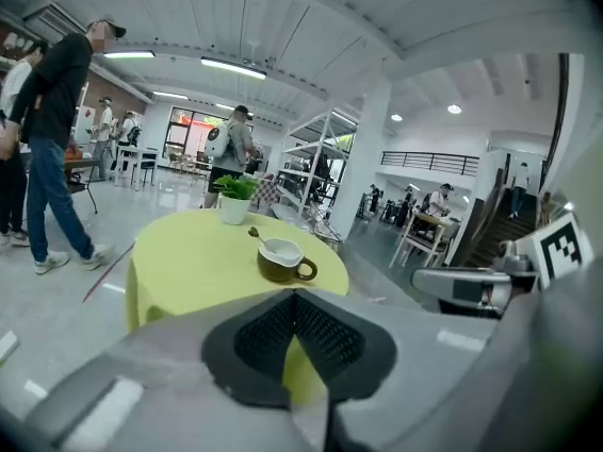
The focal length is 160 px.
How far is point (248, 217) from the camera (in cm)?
65.1
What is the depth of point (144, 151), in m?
2.354
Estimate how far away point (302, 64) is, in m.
2.110
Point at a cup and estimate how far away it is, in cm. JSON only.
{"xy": [278, 264], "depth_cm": 28.9}
